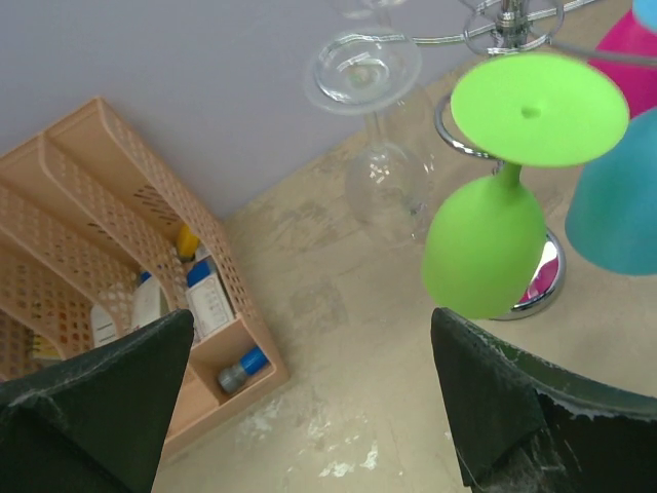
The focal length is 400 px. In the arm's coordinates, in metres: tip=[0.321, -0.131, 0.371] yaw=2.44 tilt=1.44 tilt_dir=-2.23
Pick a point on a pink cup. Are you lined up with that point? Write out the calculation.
Pink cup: pixel (626, 38)
Where the gripper would land if it went straight down: (426, 449)
Gap right in the picture ≈ 0.203 m
Gap up in the picture ≈ 0.216 m
Picture right, in the arm's axes = (cos(yaw), sin(yaw)) = (cos(2.44), sin(2.44)) = (-0.764, 0.645)
Picture up, in the arm's axes = (-sin(yaw), cos(yaw)) = (-0.645, -0.764)
Move = gap right × picture right + gap up × picture up = 0.203 × (-0.764, 0.645) + 0.216 × (-0.645, -0.764) = (-0.294, -0.034) m
New position = tip + move = (0.321, -0.131) + (-0.294, -0.034) = (0.027, -0.165) m
Length of the move = √((-0.294)² + (-0.034)²) = 0.296 m
Lined up (within 0.02 m)? 0.296 ≥ 0.02, so no
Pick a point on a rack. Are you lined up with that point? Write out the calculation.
Rack: pixel (94, 210)
Where the gripper would land if it went straight down: (426, 449)
Gap right in the picture ≈ -0.341 m
Gap up in the picture ≈ 0.252 m
Picture right, in the arm's axes = (cos(yaw), sin(yaw)) = (cos(2.44), sin(2.44)) = (-0.764, 0.645)
Picture up, in the arm's axes = (-sin(yaw), cos(yaw)) = (-0.645, -0.764)
Move = gap right × picture right + gap up × picture up = -0.341 × (-0.764, 0.645) + 0.252 × (-0.645, -0.764) = (0.098, -0.412) m
New position = tip + move = (0.321, -0.131) + (0.098, -0.412) = (0.419, -0.543) m
Length of the move = √(0.098² + (-0.412)²) = 0.423 m
Lined up (within 0.02 m)? 0.423 ≥ 0.02, so no
